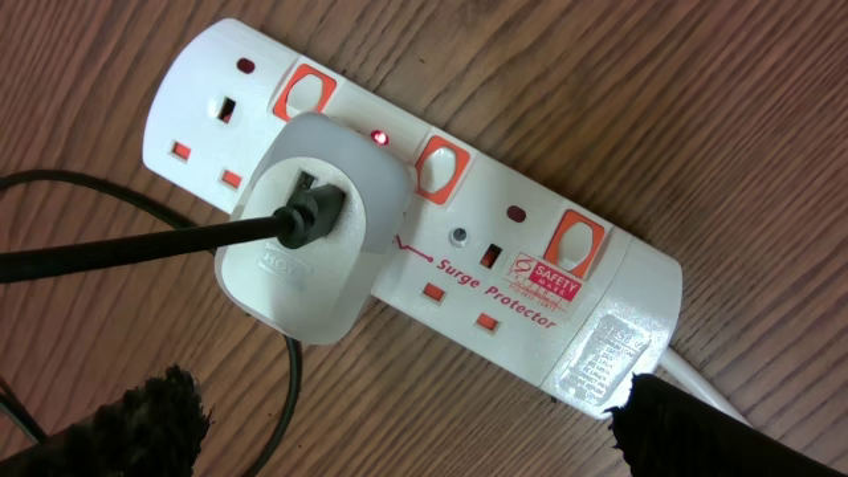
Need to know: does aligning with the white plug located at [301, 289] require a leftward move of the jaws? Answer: Yep
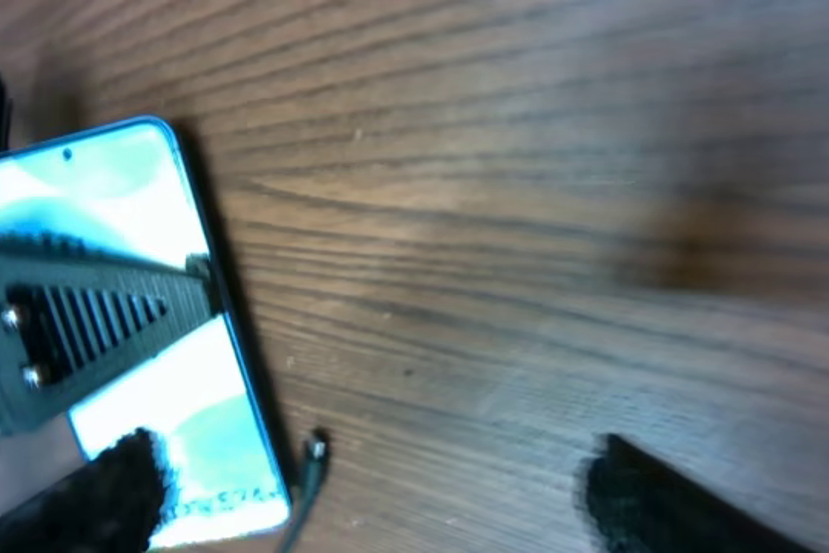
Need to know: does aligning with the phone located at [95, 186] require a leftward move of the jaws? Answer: Yep
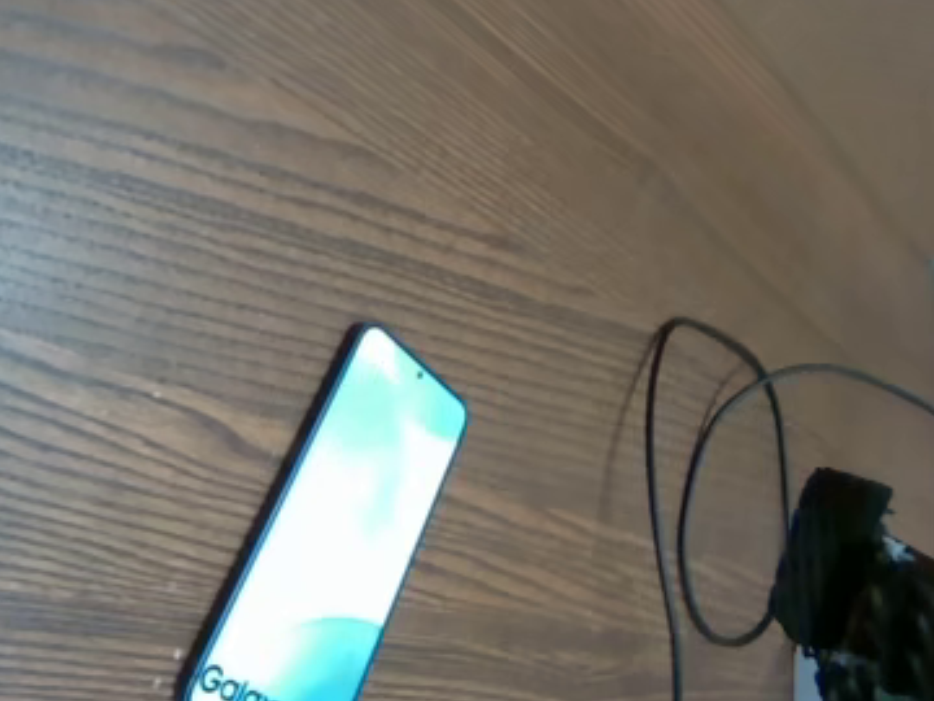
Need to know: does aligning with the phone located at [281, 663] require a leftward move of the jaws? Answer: Yep
